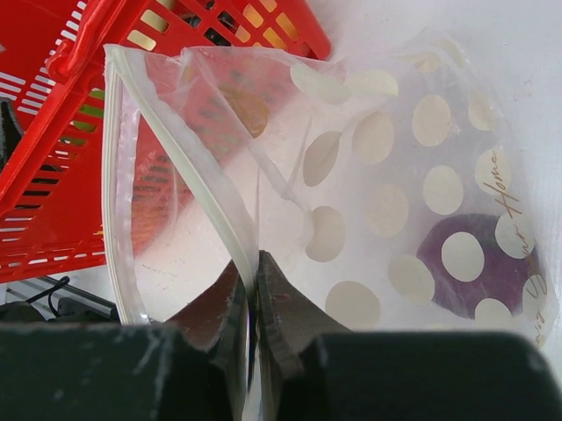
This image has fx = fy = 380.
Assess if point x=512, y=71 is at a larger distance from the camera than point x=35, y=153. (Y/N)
Y

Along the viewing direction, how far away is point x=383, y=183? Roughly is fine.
32 cm

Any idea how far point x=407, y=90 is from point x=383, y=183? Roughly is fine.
9 cm

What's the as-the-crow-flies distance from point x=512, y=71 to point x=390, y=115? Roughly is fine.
9 cm

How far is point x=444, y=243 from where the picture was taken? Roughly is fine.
31 cm

